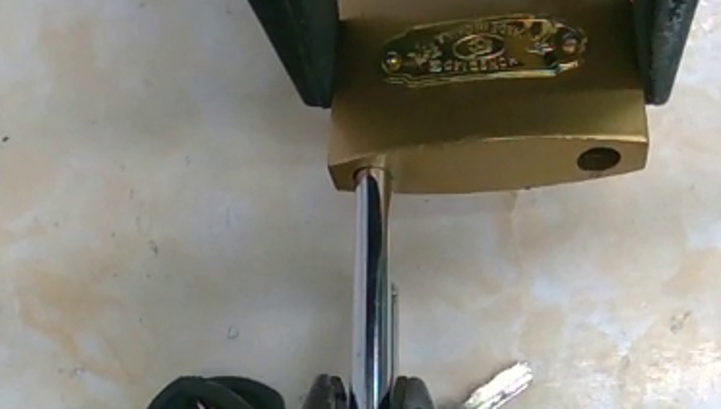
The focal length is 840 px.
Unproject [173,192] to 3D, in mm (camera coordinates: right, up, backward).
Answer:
(-45, 2, -205)

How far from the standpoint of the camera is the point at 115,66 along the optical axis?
21.2 centimetres

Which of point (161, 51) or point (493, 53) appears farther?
point (161, 51)

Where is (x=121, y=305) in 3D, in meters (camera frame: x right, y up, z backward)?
(-0.058, -0.025, -0.202)

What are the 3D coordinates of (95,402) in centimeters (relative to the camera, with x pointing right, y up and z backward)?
(-6.4, -4.8, -19.8)

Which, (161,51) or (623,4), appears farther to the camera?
(161,51)

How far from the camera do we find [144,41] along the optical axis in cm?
21.2

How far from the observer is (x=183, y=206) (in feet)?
0.669

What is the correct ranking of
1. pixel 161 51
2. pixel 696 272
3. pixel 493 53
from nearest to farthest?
pixel 493 53
pixel 696 272
pixel 161 51

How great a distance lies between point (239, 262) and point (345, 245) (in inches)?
1.02

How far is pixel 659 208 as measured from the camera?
189 mm

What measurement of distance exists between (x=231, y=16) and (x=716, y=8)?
0.374ft

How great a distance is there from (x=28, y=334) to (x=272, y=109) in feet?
0.266

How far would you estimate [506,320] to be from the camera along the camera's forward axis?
18.9 cm

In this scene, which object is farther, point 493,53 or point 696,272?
point 696,272

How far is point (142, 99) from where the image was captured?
21.0cm

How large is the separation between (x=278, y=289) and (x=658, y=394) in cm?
9.0

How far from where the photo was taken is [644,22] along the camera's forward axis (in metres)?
0.139

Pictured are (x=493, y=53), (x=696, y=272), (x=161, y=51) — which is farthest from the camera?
(x=161, y=51)

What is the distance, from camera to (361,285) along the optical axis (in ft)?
0.483

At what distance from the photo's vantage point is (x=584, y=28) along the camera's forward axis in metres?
0.152

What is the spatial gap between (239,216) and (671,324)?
10.3cm
